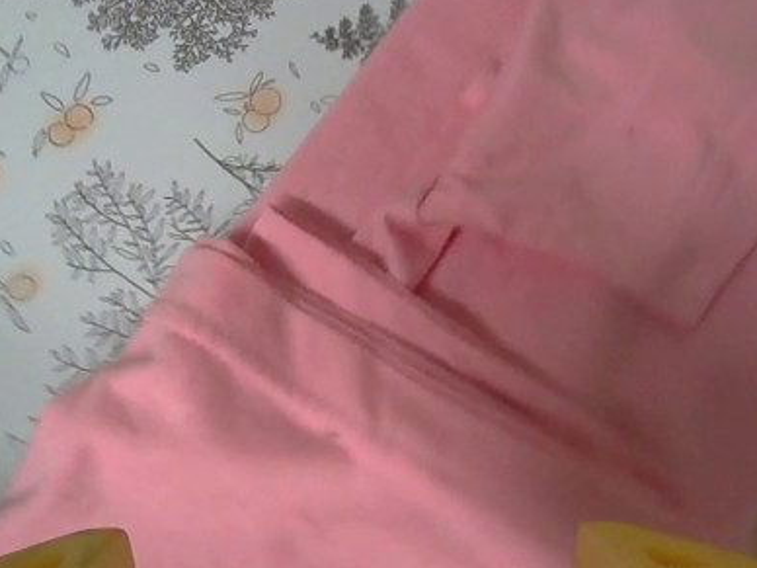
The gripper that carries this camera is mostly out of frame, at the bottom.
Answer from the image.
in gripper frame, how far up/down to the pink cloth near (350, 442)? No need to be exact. Down 5 cm.
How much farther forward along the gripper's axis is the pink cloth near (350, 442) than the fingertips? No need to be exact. 9 cm.
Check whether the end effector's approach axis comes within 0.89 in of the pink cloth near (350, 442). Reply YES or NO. NO.
